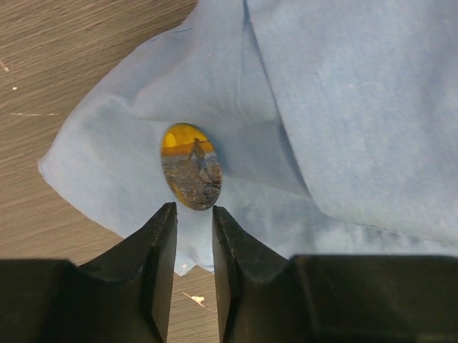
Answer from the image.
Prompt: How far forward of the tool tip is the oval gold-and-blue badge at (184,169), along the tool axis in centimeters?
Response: about 0.9 cm

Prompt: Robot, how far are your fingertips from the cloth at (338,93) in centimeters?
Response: about 8.5 cm

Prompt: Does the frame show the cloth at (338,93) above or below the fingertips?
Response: above

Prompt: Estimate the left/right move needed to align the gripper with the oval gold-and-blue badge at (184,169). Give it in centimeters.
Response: left by 0.3 cm

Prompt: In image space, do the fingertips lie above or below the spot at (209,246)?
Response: above

